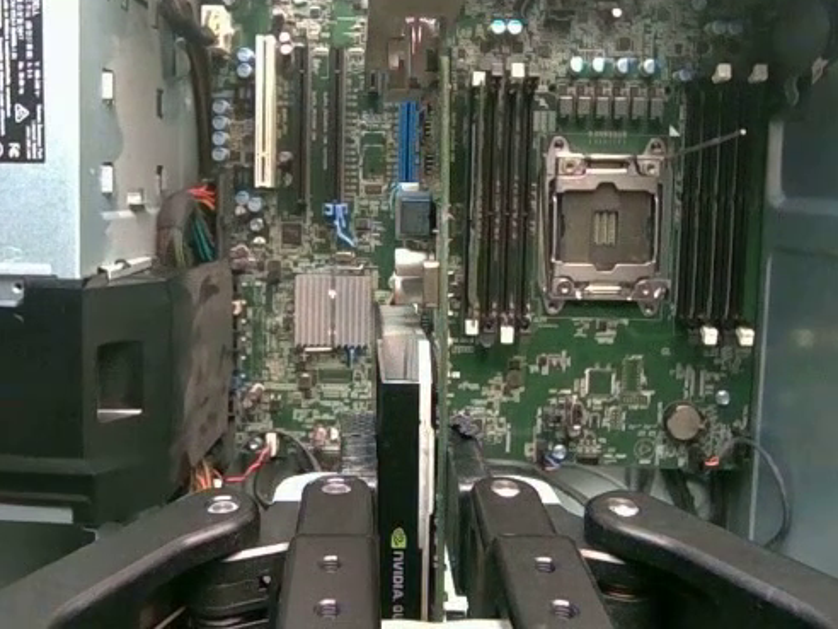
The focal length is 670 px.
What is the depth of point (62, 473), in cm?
26.1
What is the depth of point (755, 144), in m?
0.382
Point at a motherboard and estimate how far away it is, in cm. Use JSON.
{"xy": [600, 176], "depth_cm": 38.3}
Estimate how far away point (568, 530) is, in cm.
10.1
